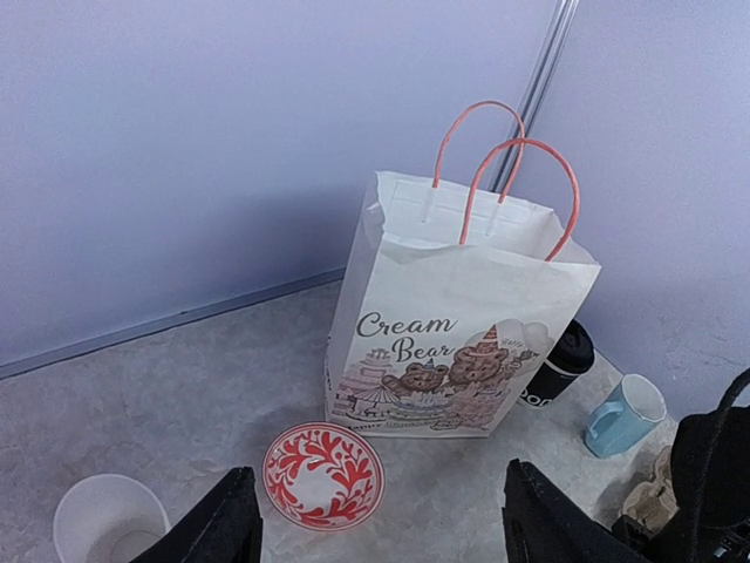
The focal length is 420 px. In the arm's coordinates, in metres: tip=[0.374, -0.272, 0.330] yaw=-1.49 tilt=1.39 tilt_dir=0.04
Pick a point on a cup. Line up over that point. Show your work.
Cup: at (110, 516)
Spot straight below the gripper: below the picture
Offset right in the picture ≈ -0.160 m
Offset up in the picture ≈ 0.041 m
Picture right, in the arm's axes = (cos(yaw), sin(yaw)) = (cos(-1.49), sin(-1.49)) = (0.081, -0.997)
Picture up, in the arm's axes = (-sin(yaw), cos(yaw)) = (0.997, 0.081)
Move = offset right × picture right + offset up × picture up = -0.160 × (0.081, -0.997) + 0.041 × (0.997, 0.081) = (0.028, 0.163) m
New position = tip + move = (0.374, -0.272) + (0.028, 0.163) = (0.402, -0.109) m
Distance to move = √(0.028² + 0.163²) = 0.165 m
Lined up before moving (within 0.02 m)? 0.165 ≥ 0.02, so no
